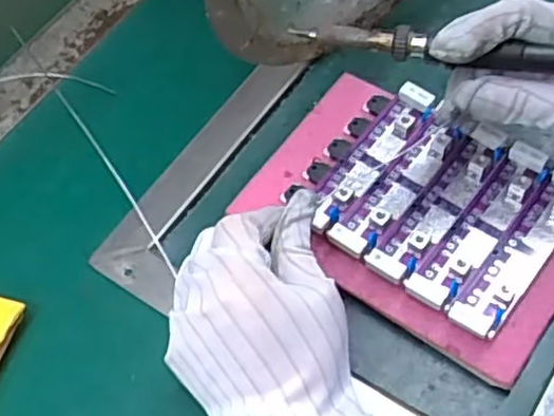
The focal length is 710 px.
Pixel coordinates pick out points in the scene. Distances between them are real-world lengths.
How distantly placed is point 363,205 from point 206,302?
0.145m

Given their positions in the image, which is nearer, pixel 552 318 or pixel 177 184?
pixel 552 318

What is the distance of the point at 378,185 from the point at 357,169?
1.7cm

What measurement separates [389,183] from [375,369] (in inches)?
4.50

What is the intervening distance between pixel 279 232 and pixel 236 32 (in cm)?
15.0

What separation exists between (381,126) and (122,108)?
0.629 ft

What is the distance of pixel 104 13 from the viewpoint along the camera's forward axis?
569 mm

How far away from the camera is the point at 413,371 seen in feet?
1.327

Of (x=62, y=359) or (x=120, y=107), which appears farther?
(x=120, y=107)

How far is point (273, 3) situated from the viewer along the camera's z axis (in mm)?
495

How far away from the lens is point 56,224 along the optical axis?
483 millimetres

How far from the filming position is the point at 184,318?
337mm

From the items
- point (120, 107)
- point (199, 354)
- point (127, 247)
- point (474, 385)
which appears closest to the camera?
point (199, 354)

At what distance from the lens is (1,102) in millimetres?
530

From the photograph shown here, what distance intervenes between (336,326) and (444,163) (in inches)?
6.15

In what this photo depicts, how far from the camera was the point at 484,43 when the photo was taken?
1.184 feet

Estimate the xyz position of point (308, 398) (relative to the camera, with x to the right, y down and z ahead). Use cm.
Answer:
(1.4, 8.6, 32.1)

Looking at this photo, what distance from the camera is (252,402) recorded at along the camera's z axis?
1.064ft

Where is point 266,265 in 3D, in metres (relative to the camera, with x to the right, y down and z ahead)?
(-0.005, 0.027, 0.339)

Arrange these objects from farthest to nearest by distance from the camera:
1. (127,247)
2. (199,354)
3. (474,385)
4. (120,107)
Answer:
(120,107), (127,247), (474,385), (199,354)

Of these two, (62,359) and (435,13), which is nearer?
(62,359)

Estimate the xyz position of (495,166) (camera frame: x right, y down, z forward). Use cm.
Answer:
(13.5, -2.6, 44.0)

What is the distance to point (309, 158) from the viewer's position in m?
0.473
